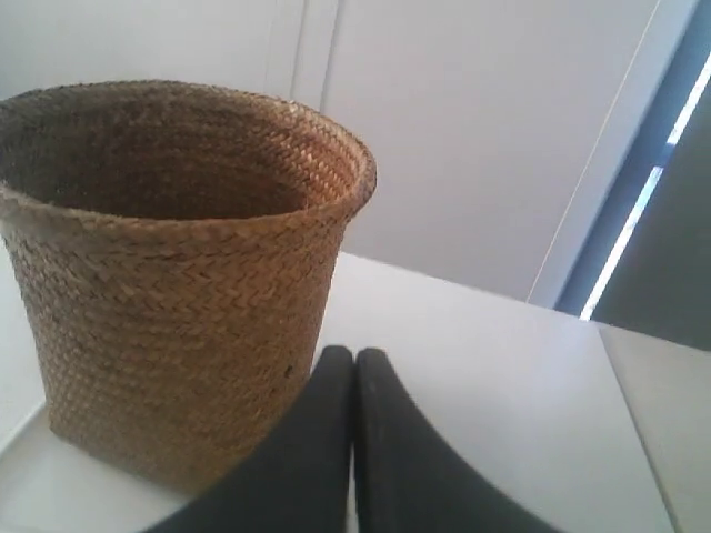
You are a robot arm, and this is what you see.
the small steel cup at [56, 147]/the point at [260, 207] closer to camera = small steel cup not visible
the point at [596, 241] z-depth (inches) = 39.1
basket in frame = Y
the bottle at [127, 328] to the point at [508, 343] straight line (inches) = no bottle in view
